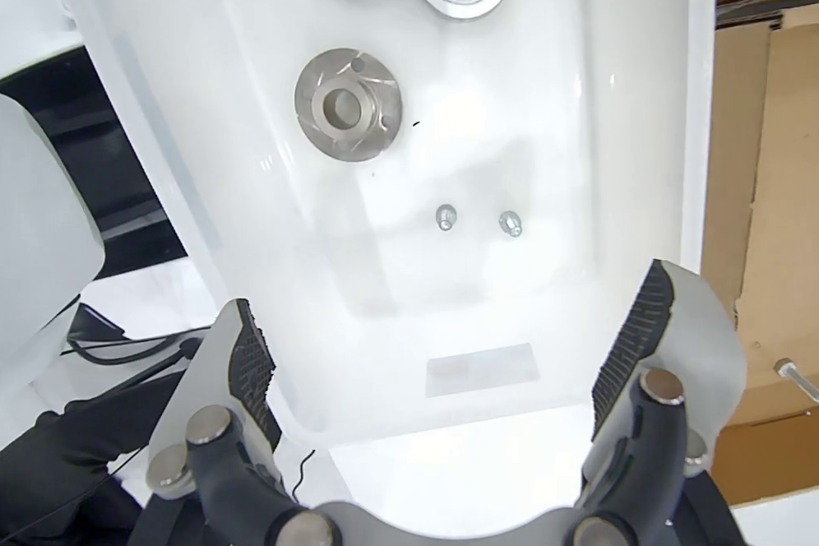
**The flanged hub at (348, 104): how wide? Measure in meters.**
~0.053 meters

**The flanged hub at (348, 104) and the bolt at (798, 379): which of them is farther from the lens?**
the bolt

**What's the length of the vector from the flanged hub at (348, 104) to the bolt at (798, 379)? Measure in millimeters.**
~368 millimeters

